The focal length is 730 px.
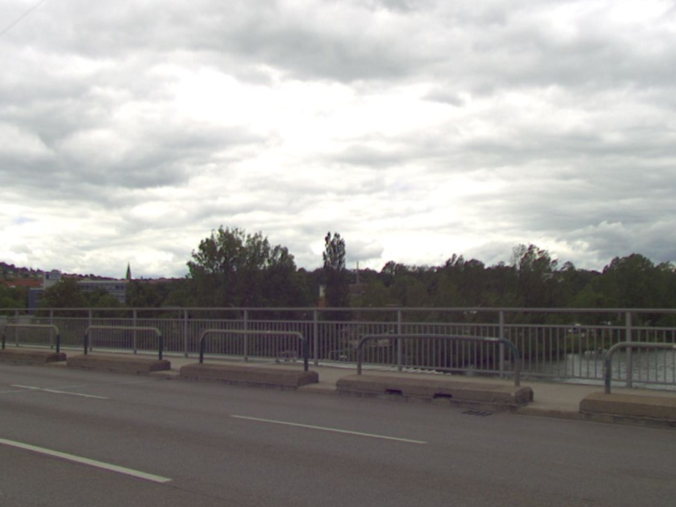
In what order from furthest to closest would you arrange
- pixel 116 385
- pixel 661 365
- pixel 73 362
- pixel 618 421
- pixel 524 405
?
1. pixel 73 362
2. pixel 116 385
3. pixel 661 365
4. pixel 524 405
5. pixel 618 421

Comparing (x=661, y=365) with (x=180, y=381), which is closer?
(x=661, y=365)

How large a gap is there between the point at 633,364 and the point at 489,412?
342cm

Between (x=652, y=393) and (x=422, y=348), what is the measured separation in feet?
15.7

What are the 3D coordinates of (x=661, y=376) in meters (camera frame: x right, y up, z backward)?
(5.28, -1.97, -12.28)

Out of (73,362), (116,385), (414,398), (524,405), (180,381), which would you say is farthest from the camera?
(73,362)

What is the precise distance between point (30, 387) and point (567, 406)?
29.3 feet

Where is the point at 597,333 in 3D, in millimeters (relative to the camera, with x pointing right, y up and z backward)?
(4424, -1349, -12823)

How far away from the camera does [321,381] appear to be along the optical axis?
13440 millimetres

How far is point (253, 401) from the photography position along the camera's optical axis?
11.1 meters

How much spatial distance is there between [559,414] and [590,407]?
405 mm

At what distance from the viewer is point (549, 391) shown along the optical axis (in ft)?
38.4

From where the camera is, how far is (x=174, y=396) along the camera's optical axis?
11.6 m

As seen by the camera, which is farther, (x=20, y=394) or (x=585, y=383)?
(x=585, y=383)

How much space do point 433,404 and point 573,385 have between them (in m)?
2.88

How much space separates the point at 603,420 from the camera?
9.63 metres

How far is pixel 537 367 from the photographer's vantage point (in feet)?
43.6

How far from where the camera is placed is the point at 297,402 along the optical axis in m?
11.0

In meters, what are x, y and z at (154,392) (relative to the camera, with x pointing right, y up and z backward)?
(-3.14, -2.31, -12.25)

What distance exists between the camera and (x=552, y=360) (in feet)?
43.4

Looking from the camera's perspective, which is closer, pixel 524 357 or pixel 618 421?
pixel 618 421

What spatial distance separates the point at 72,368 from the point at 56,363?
0.90 metres

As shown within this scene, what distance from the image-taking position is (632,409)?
963 cm
